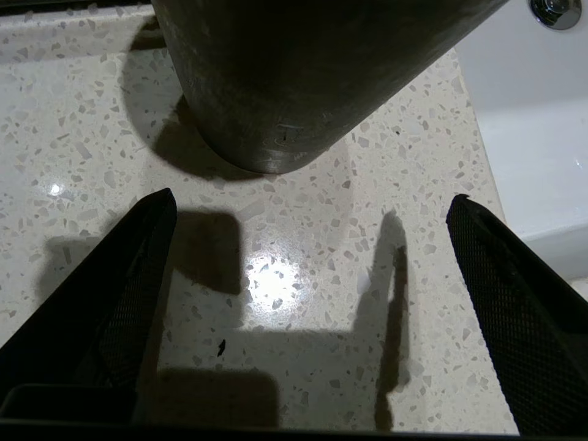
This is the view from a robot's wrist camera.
is point x=534, y=62 more distant from the lens than point x=158, y=86
(yes/no)

yes

By what amount is point x=471, y=139 deeper than point x=31, y=89?

Just about 3.3 centimeters.

distance from point x=534, y=62 to point x=482, y=146?

Approximately 24.6 centimeters.

